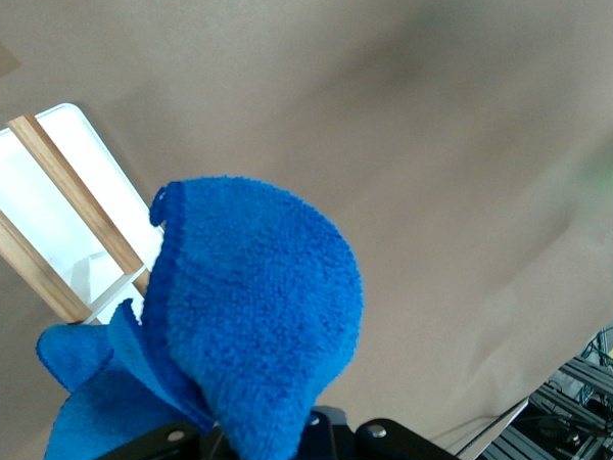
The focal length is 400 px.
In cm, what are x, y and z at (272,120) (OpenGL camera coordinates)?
(-3.5, 11.4, -41.4)

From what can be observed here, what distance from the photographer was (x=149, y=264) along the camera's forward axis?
1.263 ft

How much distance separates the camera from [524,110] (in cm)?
58.8

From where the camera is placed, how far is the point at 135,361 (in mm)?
137

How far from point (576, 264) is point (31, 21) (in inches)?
35.34

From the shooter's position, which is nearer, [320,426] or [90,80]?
[320,426]

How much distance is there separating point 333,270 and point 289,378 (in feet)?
0.100

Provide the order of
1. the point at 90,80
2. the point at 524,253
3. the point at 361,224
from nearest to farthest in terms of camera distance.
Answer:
the point at 90,80
the point at 361,224
the point at 524,253

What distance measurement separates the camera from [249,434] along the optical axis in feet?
0.279

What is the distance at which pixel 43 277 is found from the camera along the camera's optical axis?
0.762 ft

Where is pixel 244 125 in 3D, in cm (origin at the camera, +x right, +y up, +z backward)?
(-6.2, 10.5, -40.1)

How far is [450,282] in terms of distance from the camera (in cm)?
60.1

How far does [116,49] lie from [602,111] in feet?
2.492

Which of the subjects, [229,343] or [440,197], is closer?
[229,343]

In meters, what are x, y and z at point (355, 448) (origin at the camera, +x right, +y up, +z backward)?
(0.013, -0.060, -0.106)

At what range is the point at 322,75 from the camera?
0.427 metres

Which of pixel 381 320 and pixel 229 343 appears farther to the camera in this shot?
pixel 381 320

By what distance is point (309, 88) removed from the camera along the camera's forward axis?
424 millimetres

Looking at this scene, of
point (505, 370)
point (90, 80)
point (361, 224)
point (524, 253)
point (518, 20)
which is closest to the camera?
point (90, 80)

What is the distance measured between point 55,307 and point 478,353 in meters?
0.653

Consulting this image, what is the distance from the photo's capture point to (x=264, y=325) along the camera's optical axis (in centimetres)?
9.5

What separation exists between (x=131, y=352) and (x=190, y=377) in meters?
0.057

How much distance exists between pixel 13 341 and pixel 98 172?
16.9 centimetres
